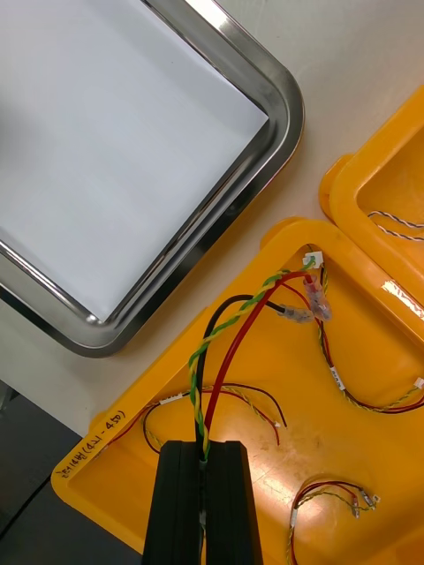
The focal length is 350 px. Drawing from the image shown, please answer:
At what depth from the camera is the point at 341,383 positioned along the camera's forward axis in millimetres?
297

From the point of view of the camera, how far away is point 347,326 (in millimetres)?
287

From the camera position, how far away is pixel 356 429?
1.034 feet

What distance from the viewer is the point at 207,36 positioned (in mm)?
218

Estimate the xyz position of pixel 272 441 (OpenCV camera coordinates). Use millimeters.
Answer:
(64, 151, 328)

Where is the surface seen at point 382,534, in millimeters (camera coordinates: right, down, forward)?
(181, 257, 351)

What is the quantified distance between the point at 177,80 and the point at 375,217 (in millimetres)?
174

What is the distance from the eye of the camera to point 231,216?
0.239 metres

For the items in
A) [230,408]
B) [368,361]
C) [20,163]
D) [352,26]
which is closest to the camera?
[352,26]

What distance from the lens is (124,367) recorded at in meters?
0.324

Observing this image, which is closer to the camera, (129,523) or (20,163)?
(20,163)

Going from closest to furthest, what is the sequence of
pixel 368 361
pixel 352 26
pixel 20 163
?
pixel 352 26, pixel 20 163, pixel 368 361

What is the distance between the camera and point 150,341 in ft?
1.024

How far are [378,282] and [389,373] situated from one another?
129mm

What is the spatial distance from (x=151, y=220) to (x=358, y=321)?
0.187m

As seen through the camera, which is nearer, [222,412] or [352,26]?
[352,26]

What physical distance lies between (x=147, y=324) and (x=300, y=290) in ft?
0.438

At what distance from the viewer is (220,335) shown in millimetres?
301

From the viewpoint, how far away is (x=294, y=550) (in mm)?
368

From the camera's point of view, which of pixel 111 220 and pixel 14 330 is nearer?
pixel 111 220

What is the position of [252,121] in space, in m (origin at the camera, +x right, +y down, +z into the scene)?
(0.034, -0.114, 0.245)

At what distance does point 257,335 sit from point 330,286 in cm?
7.2

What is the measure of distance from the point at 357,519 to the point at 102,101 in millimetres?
447
